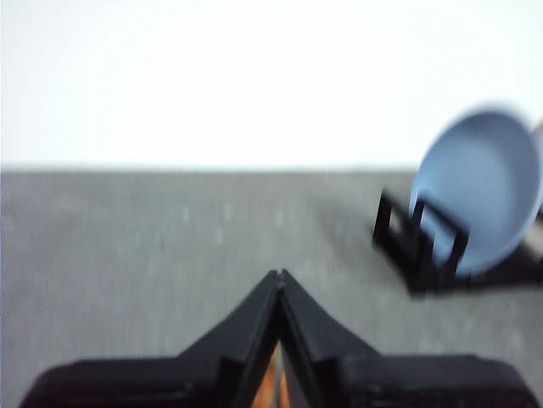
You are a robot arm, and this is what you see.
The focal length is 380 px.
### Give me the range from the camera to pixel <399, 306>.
around 43.0 cm

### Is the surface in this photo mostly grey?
Yes, it's a grey surface with lighter specks.

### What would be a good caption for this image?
A robot's-eye view of a tabletop with a plate standing in a rack.

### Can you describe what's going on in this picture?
A dark gripper reaches in from the bottom of the view over a speckled grey surface, with something orange showing between its fingers. Off to the right, a pale blue plate leans in a black rack, and the background behind the surface is bright white.

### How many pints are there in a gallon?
There are eight pints in a gallon.

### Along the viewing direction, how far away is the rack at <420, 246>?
around 43.2 cm

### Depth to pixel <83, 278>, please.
around 43.5 cm

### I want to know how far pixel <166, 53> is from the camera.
around 67.4 cm

